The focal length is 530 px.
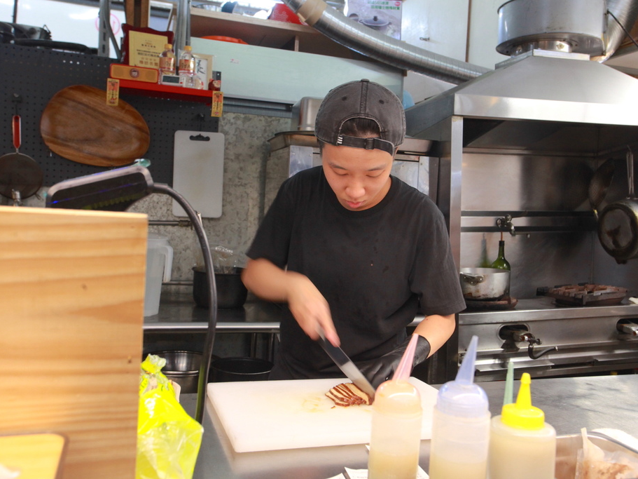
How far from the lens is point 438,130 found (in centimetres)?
279

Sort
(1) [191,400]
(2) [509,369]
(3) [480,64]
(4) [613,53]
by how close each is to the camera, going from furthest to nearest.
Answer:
(3) [480,64] > (4) [613,53] > (1) [191,400] > (2) [509,369]

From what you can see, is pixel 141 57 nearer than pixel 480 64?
Yes

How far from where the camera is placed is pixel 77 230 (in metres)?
0.59

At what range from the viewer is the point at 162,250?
8.88 feet

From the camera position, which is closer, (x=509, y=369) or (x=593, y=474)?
(x=509, y=369)

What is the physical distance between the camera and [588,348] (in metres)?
2.79

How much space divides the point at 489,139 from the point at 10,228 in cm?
304

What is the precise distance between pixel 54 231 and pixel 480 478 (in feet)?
1.93

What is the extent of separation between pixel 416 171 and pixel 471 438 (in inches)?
87.1

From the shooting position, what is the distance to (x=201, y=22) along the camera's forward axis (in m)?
3.18

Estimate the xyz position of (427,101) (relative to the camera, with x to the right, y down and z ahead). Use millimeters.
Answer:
(604, -768, 2980)

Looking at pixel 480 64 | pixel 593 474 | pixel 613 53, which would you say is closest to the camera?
pixel 593 474

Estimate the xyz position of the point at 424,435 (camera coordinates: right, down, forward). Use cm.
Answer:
(22, 41, 113)

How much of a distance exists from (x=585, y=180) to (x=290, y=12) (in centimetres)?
222

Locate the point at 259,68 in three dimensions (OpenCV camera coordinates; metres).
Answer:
(-0.36, -1.03, 3.24)

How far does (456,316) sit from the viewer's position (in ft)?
8.35

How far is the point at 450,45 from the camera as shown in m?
3.92

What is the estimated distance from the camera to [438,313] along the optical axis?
1607mm

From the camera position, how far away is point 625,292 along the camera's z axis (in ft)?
9.59

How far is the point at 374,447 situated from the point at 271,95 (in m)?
2.79

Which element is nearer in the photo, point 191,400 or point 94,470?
point 94,470

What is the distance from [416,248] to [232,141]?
182 centimetres
